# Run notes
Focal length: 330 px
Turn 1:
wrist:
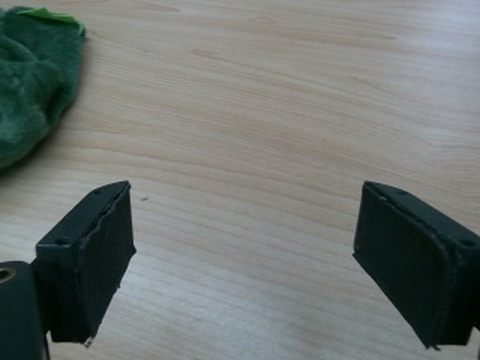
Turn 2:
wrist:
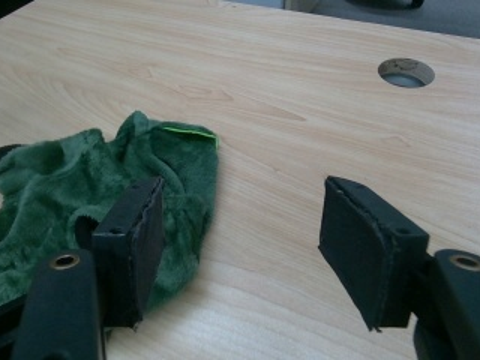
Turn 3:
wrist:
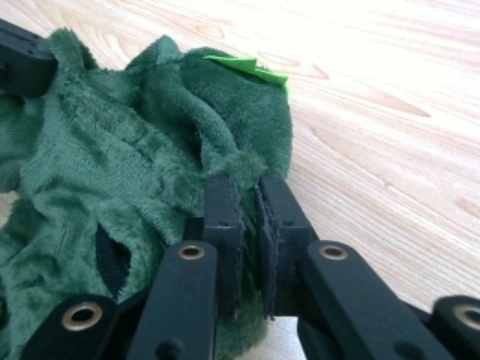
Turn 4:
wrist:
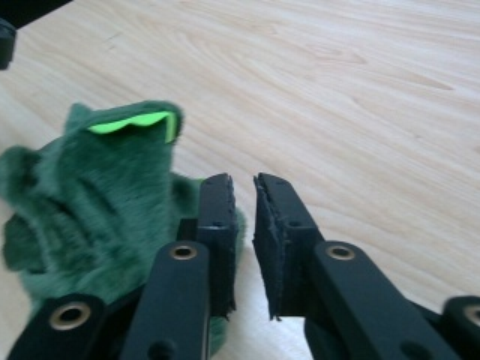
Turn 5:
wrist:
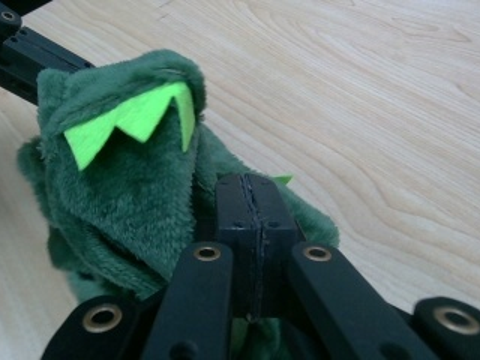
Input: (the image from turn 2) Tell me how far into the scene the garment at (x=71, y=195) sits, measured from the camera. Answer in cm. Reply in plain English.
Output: Roughly 22.1 cm.
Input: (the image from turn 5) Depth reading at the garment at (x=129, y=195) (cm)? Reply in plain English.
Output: 9.6 cm.
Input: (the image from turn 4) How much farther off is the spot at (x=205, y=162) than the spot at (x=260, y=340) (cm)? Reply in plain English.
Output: 7.6 cm farther.
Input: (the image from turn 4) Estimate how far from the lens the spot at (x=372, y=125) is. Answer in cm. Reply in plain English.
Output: Approximately 25.3 cm.
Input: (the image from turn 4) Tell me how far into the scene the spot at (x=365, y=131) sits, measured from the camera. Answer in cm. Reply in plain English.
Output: 25.1 cm.
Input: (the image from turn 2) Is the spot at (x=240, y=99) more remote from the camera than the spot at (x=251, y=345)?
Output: yes
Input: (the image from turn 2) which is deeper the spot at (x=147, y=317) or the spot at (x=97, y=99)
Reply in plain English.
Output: It would be the spot at (x=97, y=99).
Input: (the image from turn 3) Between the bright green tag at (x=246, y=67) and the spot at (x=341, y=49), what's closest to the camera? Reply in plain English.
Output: That's the bright green tag at (x=246, y=67).
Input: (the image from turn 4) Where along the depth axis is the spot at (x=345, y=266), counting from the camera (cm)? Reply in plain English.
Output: Estimated at 6.6 cm.
